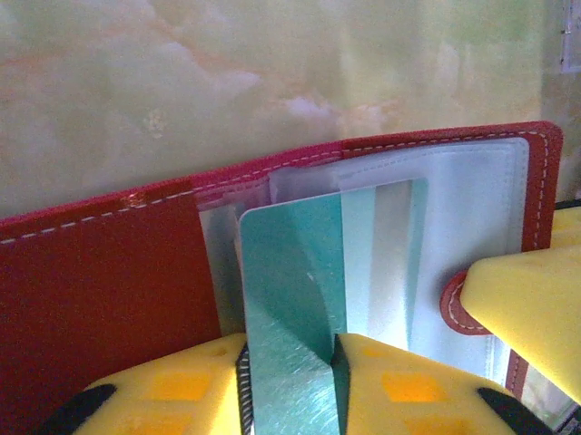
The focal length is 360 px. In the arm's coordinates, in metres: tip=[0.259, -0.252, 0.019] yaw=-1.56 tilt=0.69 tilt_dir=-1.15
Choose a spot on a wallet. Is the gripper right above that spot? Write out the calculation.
Wallet: at (120, 280)
Where the gripper would land: (294, 328)
Gap right in the picture ≈ -0.040 m
Gap up in the picture ≈ 0.023 m
Picture right, in the arm's axes = (cos(yaw), sin(yaw)) = (cos(-1.56), sin(-1.56)) = (0.011, -1.000)
Picture up, in the arm's axes = (-sin(yaw), cos(yaw)) = (1.000, 0.011)
Move = gap right × picture right + gap up × picture up = -0.040 × (0.011, -1.000) + 0.023 × (1.000, 0.011) = (0.023, 0.040) m
New position = tip + move = (0.259, -0.252) + (0.023, 0.040) = (0.282, -0.212) m
Length of the move = √(0.023² + 0.040²) = 0.046 m
Lined up (within 0.02 m)? 0.046 ≥ 0.02, so no
